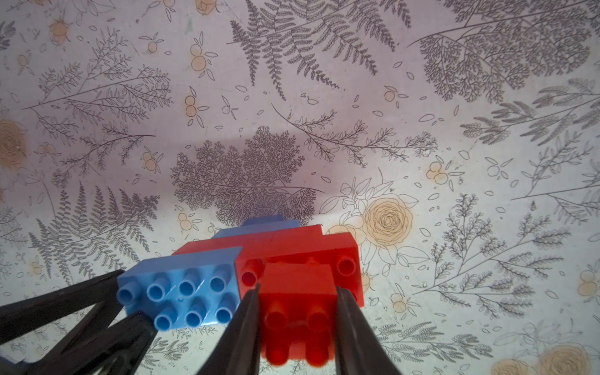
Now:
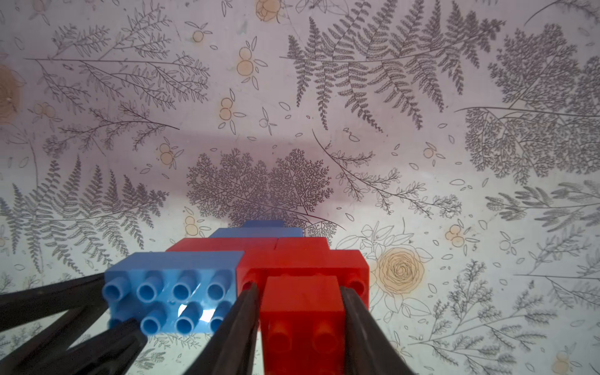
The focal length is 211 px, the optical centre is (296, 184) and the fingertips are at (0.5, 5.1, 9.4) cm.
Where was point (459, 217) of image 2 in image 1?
[436, 153]
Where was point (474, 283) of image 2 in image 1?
[469, 218]
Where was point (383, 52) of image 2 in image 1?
[322, 9]
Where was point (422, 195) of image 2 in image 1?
[392, 140]
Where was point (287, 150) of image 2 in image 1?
[252, 129]
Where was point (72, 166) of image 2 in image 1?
[77, 192]
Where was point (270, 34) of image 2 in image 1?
[214, 25]
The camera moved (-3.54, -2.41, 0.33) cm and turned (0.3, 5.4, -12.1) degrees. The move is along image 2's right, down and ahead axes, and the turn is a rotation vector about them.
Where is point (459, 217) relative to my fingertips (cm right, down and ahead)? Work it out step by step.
In image 1: (436, 153)
Lens distortion: small
Without the rotation = (436, 153) rotated by (-0.3, -5.4, 12.1) degrees = (412, 182)
Shift in x = 412 - 459 = -47 px
Pixels from centre = 412 - 296 = 116 px
Depth = (focal length * move right - pixels from centre * move ahead) / shift = (211 * (-3.54) - 116 * 0.33) / (-47) = (-746.94 - 38.28) / (-47) = -785.22 / (-47) = 16.7 cm
Right of the camera = (x - centre x) * depth / focal length = (459 - 296) * 16.7 / 211 = 12.9 cm
Down from the camera = (y - centre y) * depth / focal length = (217 - 184) * 16.7 / 211 = 2.6 cm
From the fingertips = (right, down, depth) - fingertips = (12.9, 2.6, 16.7) - (0.5, 5.1, 9.4) = (12.4, -2.5, 7.3) cm
Between the fingers? no
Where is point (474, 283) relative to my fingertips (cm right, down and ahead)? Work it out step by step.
In image 1: (469, 218)
Lens distortion: small
Without the rotation = (469, 218) rotated by (-0.3, -5.4, 12.1) degrees = (428, 248)
Shift in x = 428 - 474 = -46 px
Pixels from centre = 428 - 296 = 132 px
Depth = (focal length * move right - pixels from centre * move ahead) / shift = (211 * (-3.54) - 132 * 0.33) / (-46) = (-746.94 - 43.56) / (-46) = -790.5 / (-46) = 17.2 cm
Right of the camera: about 14.6 cm
Down from the camera: about 7.6 cm
From the fingertips = (right, down, depth) - fingertips = (14.6, 7.6, 17.2) - (0.5, 5.1, 9.4) = (14.1, 2.5, 7.8) cm
Between the fingers? no
